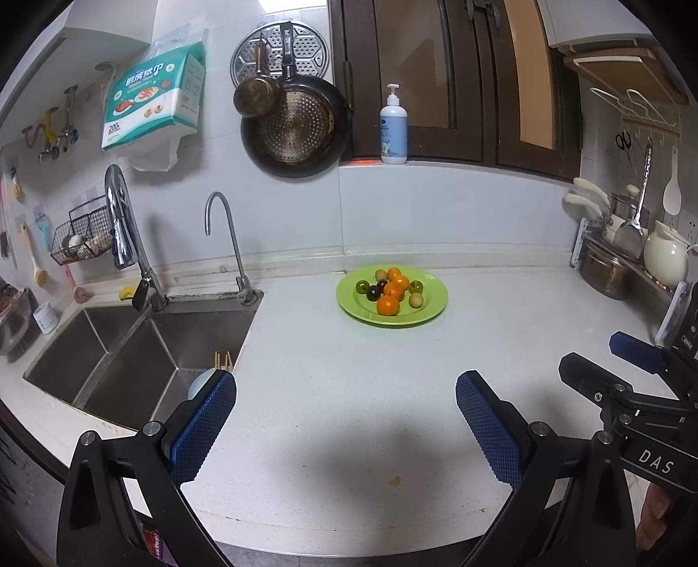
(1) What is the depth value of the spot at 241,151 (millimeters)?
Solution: 494 mm
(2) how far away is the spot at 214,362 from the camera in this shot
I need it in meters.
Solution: 0.64 m
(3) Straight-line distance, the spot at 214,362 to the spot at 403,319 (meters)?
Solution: 0.50 m
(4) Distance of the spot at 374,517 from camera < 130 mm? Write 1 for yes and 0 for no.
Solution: 0
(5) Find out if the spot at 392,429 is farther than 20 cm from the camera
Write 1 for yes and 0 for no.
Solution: 1
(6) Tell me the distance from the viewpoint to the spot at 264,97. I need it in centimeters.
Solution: 36 cm
